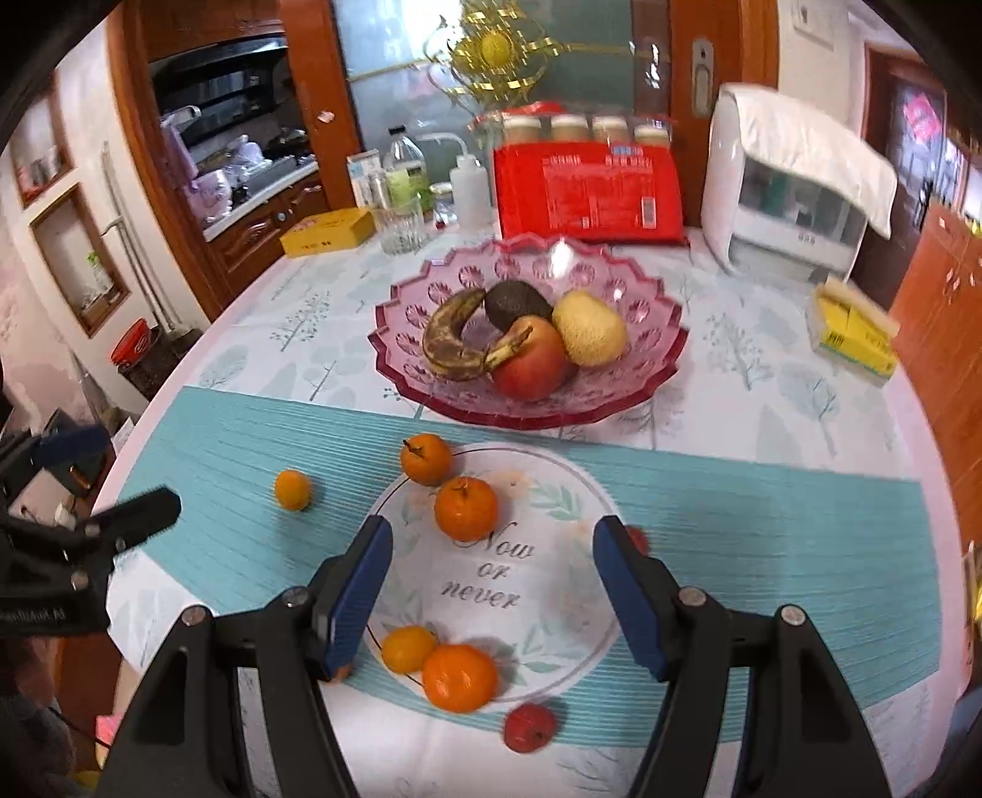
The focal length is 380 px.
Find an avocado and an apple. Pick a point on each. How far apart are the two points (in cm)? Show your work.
Avocado: pixel (513, 300), depth ≈ 34.6 cm
Apple: pixel (540, 367), depth ≈ 28.3 cm
Difference in the image plane ≈ 7.7 cm
Depth difference = 34.6 - 28.3 = 6.3 cm
Straight-line distance = sqrt(difference in the image plane^2 + depth difference^2) = sqrt(7.7^2 + 6.3^2) = 9.9 cm
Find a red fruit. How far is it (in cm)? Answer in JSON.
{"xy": [529, 724], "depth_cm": 15.8}
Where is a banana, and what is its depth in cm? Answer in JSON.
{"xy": [455, 361], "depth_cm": 28.4}
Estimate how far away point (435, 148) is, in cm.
55.1
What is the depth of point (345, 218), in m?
0.585
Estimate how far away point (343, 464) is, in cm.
30.9
